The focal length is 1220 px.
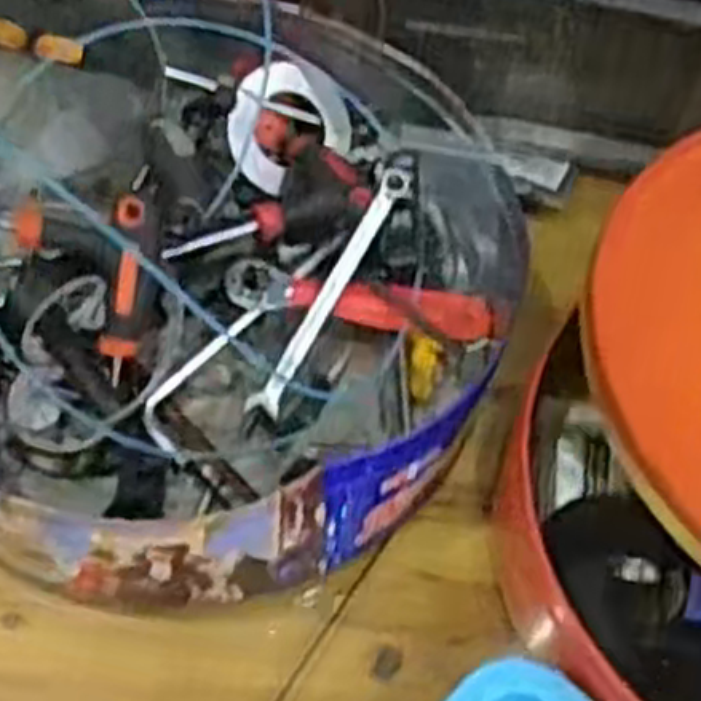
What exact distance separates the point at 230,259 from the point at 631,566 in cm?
23.5

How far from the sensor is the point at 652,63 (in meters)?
0.604

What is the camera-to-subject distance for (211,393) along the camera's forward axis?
565 millimetres

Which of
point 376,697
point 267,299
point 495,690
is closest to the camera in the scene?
point 495,690

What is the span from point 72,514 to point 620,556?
0.244 m

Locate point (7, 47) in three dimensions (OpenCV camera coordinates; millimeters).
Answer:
(-162, -143, 573)

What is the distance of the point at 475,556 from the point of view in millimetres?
565

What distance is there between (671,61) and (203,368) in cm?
26.9

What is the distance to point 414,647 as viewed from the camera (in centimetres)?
54.7

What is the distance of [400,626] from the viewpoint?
21.71 inches

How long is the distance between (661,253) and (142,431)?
0.241 m

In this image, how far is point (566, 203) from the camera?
656 mm

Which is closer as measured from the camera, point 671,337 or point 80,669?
point 671,337

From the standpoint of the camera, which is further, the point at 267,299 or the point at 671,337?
the point at 267,299

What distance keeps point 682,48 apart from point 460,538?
25.7 cm

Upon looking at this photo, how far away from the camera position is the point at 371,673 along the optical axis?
531 mm

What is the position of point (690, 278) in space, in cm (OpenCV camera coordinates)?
(13.7, -2.9, 50.0)

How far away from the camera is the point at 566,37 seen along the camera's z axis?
0.603 meters

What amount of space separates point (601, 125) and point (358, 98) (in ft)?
0.416

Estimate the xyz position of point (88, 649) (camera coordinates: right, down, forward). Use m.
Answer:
(-0.129, 0.147, 0.590)

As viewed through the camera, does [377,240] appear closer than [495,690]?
No

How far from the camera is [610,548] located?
0.543m

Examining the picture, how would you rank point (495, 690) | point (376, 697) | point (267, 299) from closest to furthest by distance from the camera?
point (495, 690) → point (376, 697) → point (267, 299)
